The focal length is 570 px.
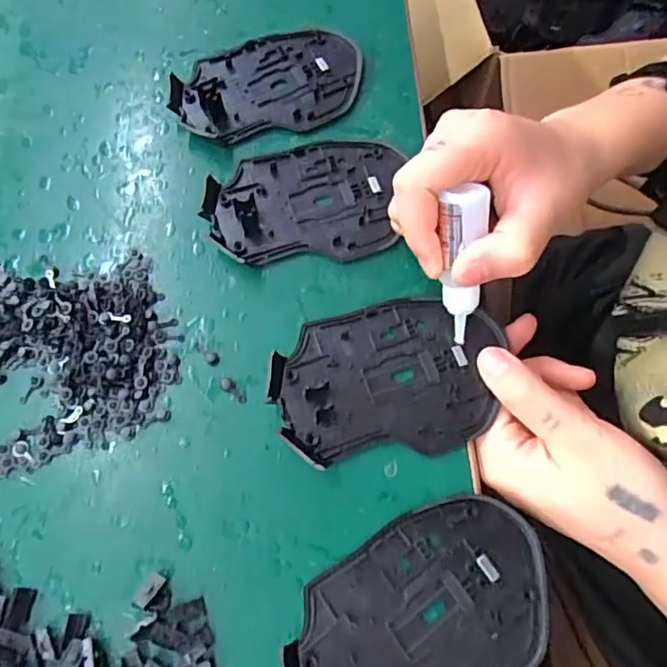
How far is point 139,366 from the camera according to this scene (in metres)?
0.274

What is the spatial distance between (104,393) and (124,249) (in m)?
0.077

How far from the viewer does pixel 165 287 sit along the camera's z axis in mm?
291

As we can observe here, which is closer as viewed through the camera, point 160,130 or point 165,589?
point 165,589

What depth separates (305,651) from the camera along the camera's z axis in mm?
243

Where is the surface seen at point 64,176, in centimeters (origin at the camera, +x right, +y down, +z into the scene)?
(-15.1, -8.9, 30.9)

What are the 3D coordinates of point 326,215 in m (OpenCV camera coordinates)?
(-0.004, -0.066, 0.306)

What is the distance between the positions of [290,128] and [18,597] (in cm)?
26.4

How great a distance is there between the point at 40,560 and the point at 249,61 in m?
0.287

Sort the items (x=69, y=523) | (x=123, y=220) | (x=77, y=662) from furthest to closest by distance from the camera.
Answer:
(x=123, y=220), (x=69, y=523), (x=77, y=662)

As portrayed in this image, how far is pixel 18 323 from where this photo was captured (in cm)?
27.6

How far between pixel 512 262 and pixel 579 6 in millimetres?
562

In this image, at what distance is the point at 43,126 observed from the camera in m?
0.319

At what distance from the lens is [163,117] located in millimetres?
323

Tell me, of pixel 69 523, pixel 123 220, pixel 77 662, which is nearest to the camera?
pixel 77 662

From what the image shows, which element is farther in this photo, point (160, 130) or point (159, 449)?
point (160, 130)

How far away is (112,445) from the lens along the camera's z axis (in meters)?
0.267

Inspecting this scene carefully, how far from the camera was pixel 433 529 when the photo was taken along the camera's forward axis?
0.260 metres

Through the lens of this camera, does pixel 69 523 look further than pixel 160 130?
No

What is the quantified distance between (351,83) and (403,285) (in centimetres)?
13.4

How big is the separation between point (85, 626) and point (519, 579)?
18.1 centimetres

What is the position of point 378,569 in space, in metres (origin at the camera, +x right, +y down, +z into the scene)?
(0.019, 0.099, 0.256)

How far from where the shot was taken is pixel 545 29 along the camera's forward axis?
2.043ft
